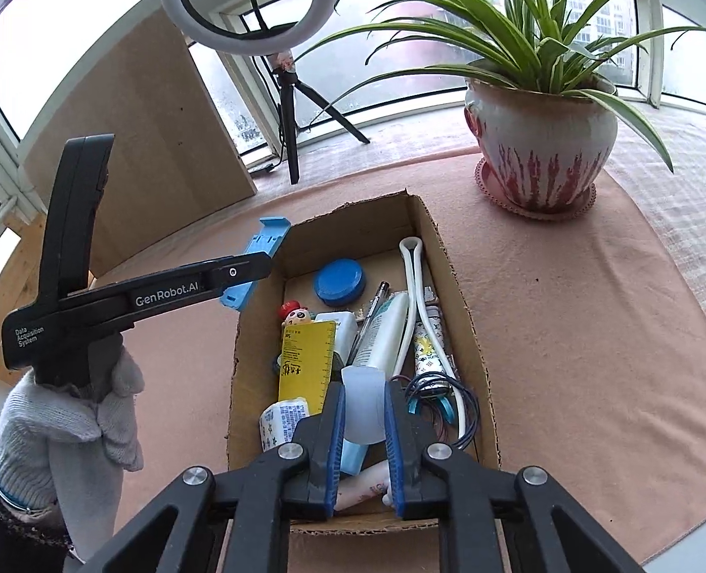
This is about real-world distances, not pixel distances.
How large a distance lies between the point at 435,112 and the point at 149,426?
67.7 cm

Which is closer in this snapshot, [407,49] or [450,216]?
[450,216]

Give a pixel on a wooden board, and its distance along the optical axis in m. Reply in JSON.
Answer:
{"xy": [147, 127], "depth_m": 0.411}

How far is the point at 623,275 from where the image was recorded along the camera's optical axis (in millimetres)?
216

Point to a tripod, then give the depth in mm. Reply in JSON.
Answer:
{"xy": [284, 111], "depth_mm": 424}

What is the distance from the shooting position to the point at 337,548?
0.557ft

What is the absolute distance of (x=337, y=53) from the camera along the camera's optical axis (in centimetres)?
45.9

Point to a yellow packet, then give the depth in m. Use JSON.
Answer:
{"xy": [307, 359], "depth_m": 0.232}

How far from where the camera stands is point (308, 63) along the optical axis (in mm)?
472

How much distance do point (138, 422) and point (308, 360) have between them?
10.90 inches

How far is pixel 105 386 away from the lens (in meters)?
0.123

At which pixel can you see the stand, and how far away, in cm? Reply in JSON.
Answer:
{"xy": [270, 236], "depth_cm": 22.9}

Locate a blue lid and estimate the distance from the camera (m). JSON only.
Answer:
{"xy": [339, 282], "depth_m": 0.293}

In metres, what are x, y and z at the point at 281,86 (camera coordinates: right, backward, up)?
(-0.112, -0.405, 0.313)

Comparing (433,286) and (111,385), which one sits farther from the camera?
(433,286)

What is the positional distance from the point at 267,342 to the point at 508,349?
0.678ft

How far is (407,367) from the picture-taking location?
0.228 metres

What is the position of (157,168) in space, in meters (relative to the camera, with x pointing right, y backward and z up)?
(-0.361, -0.466, 0.226)

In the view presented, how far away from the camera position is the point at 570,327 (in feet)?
0.698

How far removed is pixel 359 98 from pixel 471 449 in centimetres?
60.1

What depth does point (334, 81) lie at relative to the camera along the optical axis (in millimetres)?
505

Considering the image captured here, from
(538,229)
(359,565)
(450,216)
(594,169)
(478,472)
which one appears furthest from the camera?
(450,216)

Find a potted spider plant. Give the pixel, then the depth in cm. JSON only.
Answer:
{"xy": [537, 131], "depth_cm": 20.0}
